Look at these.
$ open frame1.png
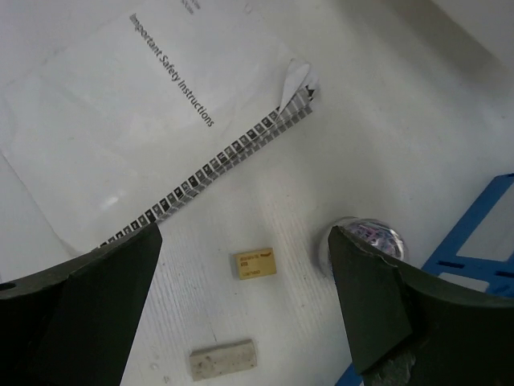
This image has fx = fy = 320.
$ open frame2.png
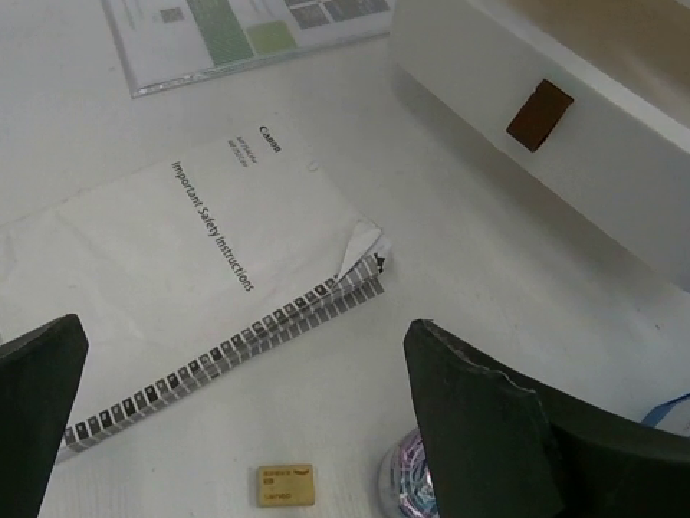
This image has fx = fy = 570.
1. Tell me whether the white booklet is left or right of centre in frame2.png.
left
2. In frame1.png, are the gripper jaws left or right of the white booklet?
right
